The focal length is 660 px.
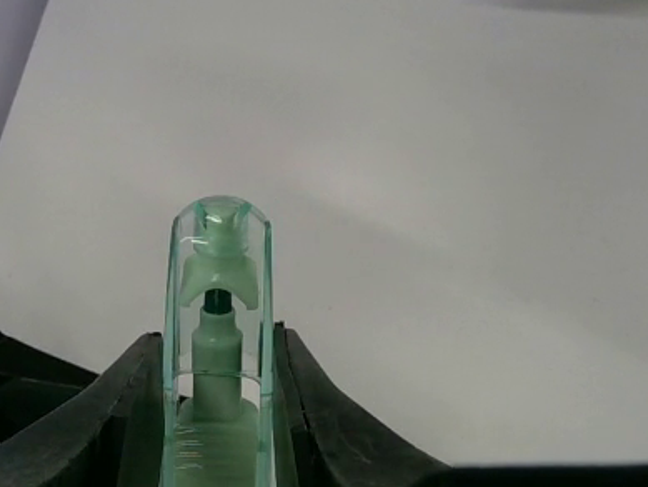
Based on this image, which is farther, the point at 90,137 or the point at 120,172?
the point at 90,137

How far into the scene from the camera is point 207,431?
0.469 feet

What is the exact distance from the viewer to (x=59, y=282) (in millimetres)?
487

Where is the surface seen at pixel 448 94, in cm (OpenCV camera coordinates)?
(5.9, -7.1, 32.5)

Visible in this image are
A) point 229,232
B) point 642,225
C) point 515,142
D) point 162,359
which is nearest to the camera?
point 162,359

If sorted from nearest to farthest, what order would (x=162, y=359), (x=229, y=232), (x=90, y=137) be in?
(x=162, y=359) < (x=229, y=232) < (x=90, y=137)

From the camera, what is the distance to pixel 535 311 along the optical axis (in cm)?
28.0

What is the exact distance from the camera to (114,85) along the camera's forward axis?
494 mm

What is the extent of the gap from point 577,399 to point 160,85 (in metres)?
0.336

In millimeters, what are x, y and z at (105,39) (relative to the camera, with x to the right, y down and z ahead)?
(-176, -165, 516)

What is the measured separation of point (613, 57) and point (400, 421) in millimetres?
178

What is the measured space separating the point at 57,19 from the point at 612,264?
1.664 ft

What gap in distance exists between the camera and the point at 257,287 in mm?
154

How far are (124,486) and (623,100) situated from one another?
0.846 feet

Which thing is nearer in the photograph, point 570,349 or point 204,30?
point 570,349

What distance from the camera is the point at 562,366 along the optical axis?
270 mm

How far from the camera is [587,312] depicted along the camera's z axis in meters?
0.269

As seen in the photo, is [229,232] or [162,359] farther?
[229,232]

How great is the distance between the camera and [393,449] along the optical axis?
0.083 meters

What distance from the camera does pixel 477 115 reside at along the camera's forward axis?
31.4 centimetres

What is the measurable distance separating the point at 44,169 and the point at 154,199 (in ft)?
0.508

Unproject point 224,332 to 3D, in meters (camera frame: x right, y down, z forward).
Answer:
(-0.023, 0.020, 0.149)
